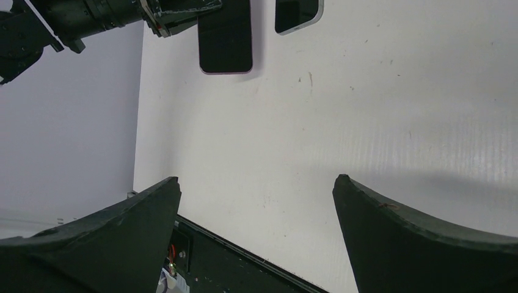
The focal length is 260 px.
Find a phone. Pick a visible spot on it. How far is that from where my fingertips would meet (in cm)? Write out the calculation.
Where the fingertips would meet: pixel (257, 180), depth ≈ 14.9 cm
Phone: pixel (223, 24), depth ≈ 34.7 cm
Ahead = object depth - fingertip depth = 34.7 - 14.9 = 19.8 cm
Right of the fingertips ≈ -4.6 cm
Down from the fingertips ≈ -18.2 cm
Straight-line distance = √(ahead² + right² + down²) = √(19.8² + (-4.6)² + (-18.2)²) = 27.3 cm
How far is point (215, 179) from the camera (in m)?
0.445
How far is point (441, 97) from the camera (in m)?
0.210
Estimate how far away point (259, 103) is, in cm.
37.0
